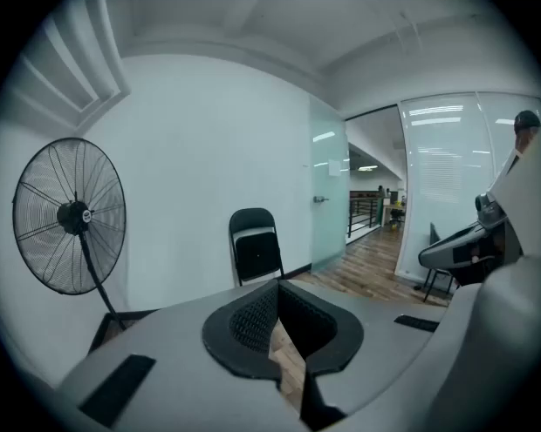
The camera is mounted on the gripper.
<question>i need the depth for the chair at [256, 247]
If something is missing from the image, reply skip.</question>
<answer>1.18 m</answer>
